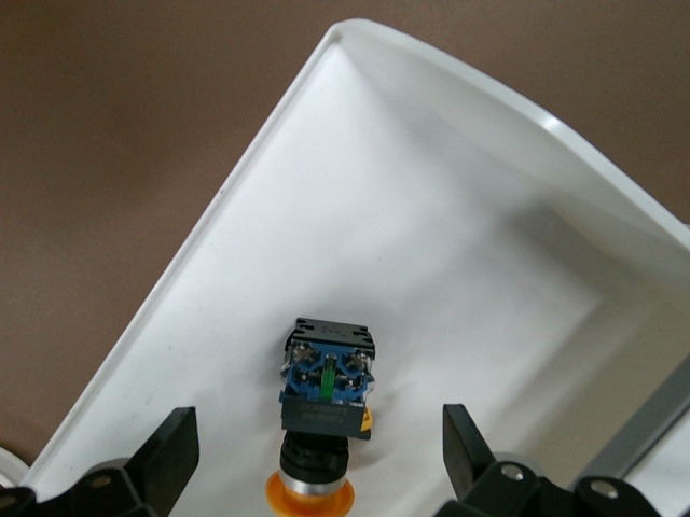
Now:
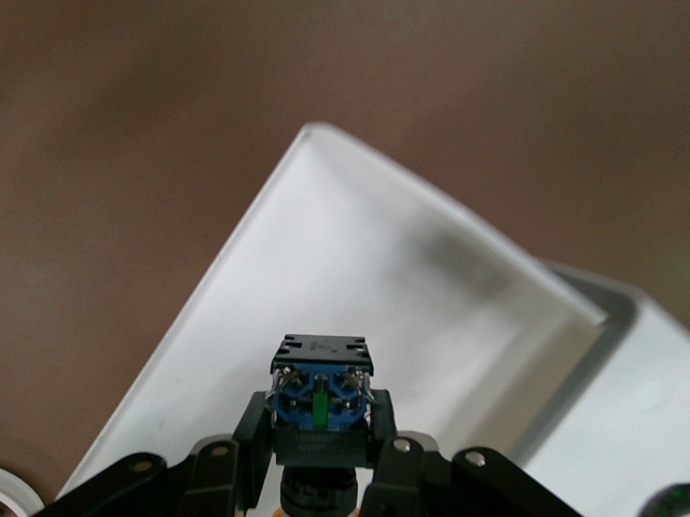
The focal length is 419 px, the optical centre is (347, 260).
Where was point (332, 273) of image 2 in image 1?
[362, 219]
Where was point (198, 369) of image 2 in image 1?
[195, 334]
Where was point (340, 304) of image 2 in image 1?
[371, 259]
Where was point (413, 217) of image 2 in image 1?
[467, 150]
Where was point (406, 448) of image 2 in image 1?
on the gripper
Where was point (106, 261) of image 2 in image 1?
[114, 229]
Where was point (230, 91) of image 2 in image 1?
[251, 42]
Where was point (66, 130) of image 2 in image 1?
[74, 85]
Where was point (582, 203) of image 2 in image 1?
[649, 177]
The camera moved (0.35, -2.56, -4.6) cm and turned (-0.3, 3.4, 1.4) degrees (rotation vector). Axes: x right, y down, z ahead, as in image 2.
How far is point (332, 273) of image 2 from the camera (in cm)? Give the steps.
In image 1: (362, 219)
Lens distortion: small
With the camera's turn undone = (362, 219) rotated by (0.3, -3.4, -1.4) degrees = (336, 217)
Parallax in y = 217 - 273 = -56 px
Pixels from centre = 217 - 260 = -43 px
Depth = (focal length × move down - pixels from centre × move ahead) / parallax = (419 × (-2.56) - (-43) × (-4.6)) / (-56) = (-1072.64 - 197.8) / (-56) = -1270.44 / (-56) = 22.7 cm
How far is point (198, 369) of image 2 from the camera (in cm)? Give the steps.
In image 1: (195, 334)
Lens distortion: small
With the camera's turn undone = (195, 334) rotated by (0.3, -3.4, -1.4) degrees = (168, 338)
Parallax in y = 338 - 369 = -31 px
Pixels from centre = 338 - 260 = 78 px
Depth = (focal length × move down - pixels from centre × move ahead) / parallax = (419 × (-2.56) - 78 × (-4.6)) / (-31) = (-1072.64 - (-358.8)) / (-31) = -713.84 / (-31) = 23.0 cm
